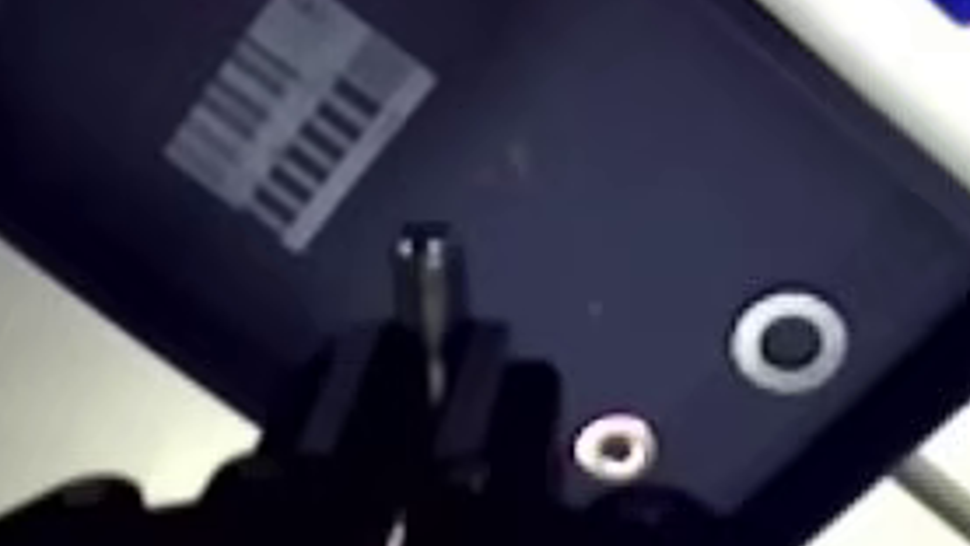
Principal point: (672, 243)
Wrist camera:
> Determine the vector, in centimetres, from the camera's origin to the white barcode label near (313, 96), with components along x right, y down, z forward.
(-7.1, -2.9, 25.7)
